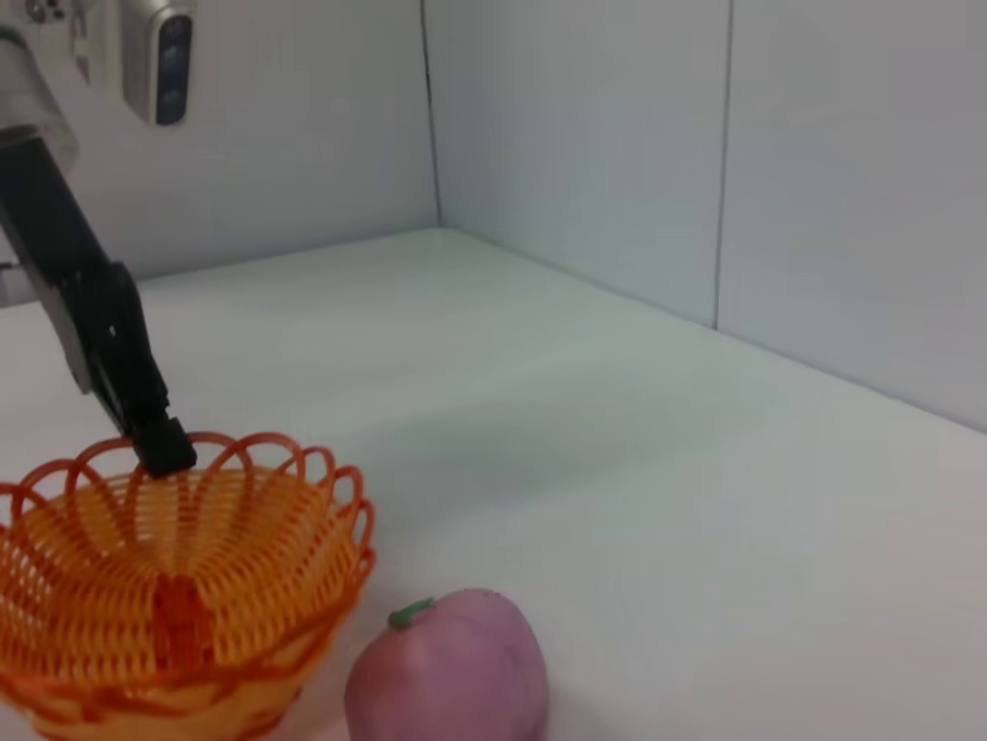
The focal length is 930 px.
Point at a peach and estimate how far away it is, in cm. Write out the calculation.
Location: (448, 673)
Edge pixels: (353, 664), (545, 664)
Size in pixels = 545 - 353 = 192 px
True size: about 5.9 cm
Distance = focal length * true size / size in pixels = 930 * 5.9 / 192 = 28.6 cm
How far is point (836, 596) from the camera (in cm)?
35.9
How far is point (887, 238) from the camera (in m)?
0.494
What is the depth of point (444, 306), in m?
0.698
